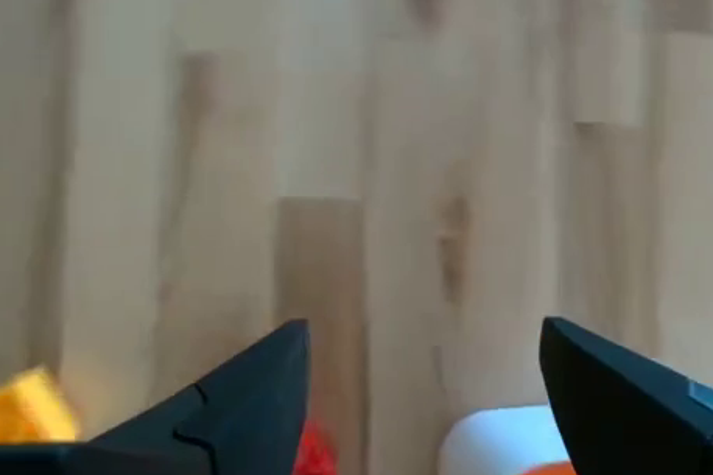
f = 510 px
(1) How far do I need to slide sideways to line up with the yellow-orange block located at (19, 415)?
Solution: Left 14.8 centimetres
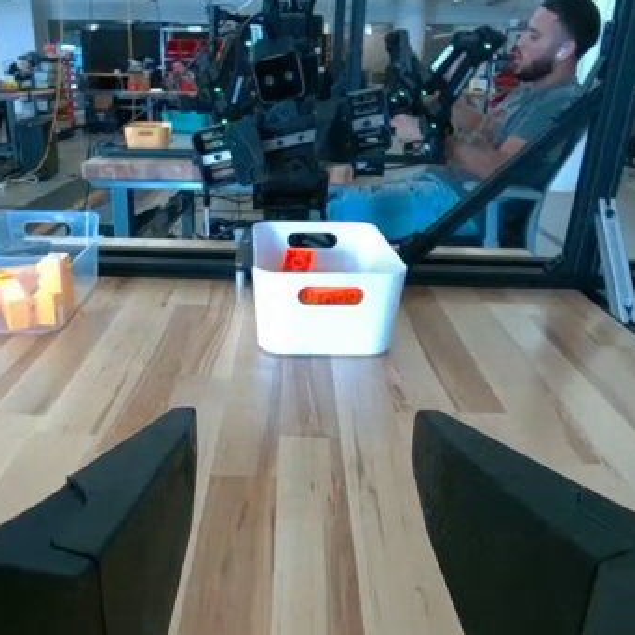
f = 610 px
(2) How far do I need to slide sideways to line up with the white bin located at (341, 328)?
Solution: Right 6.1 centimetres
